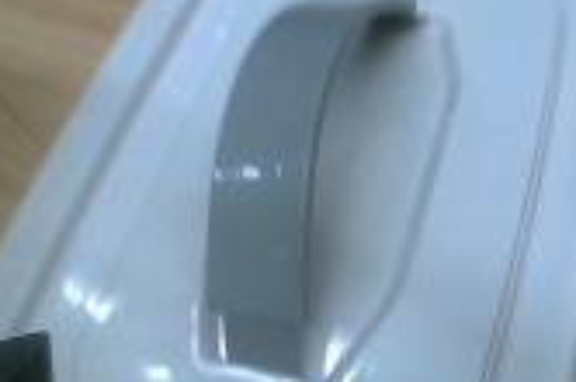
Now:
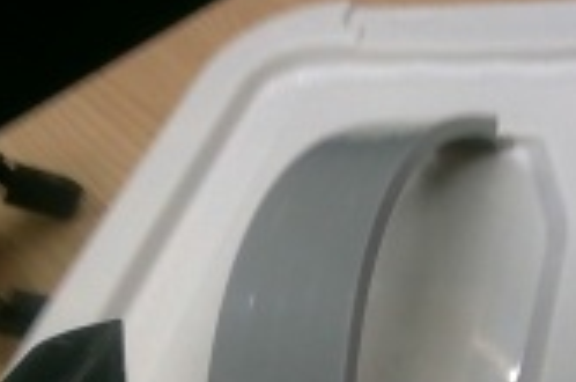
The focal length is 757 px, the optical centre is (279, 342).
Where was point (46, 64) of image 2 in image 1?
out of view
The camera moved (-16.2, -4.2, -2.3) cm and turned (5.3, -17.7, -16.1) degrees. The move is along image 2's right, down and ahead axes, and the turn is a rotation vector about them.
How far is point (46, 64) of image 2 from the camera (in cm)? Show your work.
Same point in image 1: out of view, so can't triangulate
Estimated depth ~ 78.4 cm
